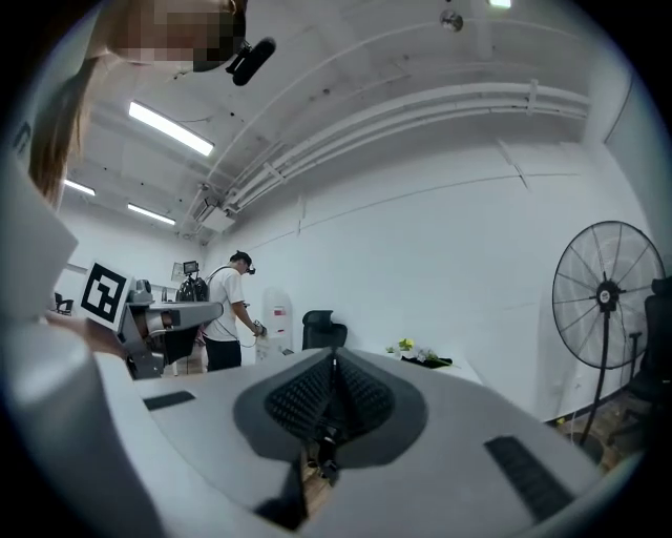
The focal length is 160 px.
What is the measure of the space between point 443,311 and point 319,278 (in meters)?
1.208

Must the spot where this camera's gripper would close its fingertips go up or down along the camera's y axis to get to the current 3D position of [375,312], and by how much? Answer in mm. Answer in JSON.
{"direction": "down", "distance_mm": 333}

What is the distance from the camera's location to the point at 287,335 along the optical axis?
1.686 metres

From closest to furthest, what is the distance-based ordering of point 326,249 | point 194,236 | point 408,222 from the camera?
point 408,222, point 326,249, point 194,236

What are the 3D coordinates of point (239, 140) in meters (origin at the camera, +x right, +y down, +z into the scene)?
(-1.625, -2.126, 1.957)

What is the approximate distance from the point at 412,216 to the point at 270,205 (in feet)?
8.189

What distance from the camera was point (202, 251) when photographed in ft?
13.841

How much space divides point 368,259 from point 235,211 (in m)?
2.691

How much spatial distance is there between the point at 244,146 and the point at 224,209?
1250 mm

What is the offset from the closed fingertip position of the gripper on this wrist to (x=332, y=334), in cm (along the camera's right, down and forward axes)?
(-3.7, 53.5, 121.5)

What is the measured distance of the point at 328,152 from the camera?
1594 millimetres

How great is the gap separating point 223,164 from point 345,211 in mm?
2665

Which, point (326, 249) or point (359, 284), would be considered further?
point (326, 249)

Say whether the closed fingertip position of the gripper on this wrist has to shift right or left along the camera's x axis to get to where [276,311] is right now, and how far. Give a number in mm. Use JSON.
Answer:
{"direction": "left", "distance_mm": 670}

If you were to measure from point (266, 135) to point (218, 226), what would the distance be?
2283mm

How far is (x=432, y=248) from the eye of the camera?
3.885ft

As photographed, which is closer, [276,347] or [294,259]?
[276,347]

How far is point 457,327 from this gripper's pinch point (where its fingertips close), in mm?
1277

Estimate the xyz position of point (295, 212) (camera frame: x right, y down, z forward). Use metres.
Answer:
(-0.623, -0.818, 2.242)

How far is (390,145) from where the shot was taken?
1689 millimetres

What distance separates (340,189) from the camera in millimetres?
1893

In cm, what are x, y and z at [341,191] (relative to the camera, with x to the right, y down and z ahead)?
(5.6, -95.4, 187.0)

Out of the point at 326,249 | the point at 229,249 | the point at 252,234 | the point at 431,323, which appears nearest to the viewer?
the point at 431,323

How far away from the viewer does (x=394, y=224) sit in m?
1.407

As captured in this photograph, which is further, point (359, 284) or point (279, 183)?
point (279, 183)

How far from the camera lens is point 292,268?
196.6 centimetres

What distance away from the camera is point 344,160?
2.030 meters
